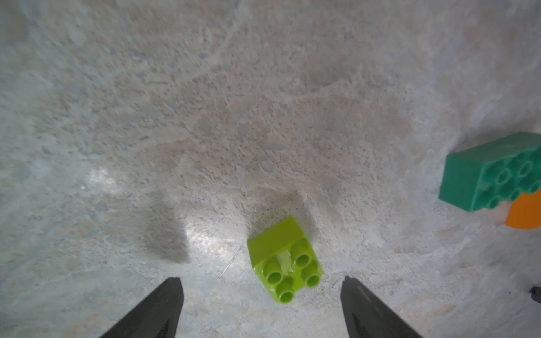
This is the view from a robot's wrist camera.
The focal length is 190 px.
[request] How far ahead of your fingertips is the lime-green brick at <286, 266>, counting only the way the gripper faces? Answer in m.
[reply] 0.005 m
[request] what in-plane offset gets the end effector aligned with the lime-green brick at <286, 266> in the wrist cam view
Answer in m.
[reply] 0.012 m right; 0.006 m up
